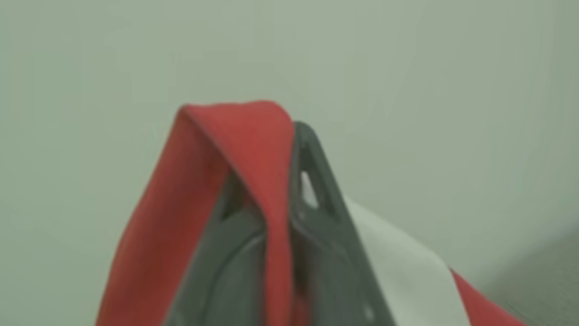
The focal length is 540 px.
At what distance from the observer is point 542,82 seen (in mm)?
686

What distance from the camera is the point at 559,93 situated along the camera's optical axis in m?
0.71

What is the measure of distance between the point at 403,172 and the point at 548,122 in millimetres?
248

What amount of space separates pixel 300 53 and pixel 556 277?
40.2cm

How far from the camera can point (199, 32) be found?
1.439 ft

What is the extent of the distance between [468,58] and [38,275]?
0.49 metres

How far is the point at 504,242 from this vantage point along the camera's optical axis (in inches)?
28.95

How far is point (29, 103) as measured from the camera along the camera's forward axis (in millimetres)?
389

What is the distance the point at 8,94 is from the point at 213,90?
6.32 inches

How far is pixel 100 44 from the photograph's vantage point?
0.40 metres

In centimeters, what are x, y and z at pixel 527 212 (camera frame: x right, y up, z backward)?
(32.5, -6.7, -74.3)

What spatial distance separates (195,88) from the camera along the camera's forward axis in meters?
0.45

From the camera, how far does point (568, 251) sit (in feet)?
2.27

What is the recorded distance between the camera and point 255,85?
48.0 centimetres

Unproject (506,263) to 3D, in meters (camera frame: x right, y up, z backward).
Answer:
(0.297, -0.136, -0.748)

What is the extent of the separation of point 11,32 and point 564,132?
0.68 metres

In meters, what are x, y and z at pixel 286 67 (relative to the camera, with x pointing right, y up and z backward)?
(-0.001, 0.089, -0.491)
